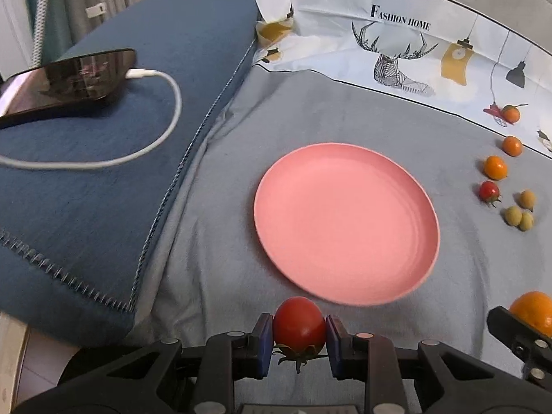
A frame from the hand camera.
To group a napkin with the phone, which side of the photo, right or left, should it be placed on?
Left.
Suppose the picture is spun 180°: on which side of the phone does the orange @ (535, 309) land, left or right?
Left.
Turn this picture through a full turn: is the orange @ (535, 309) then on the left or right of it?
Right.
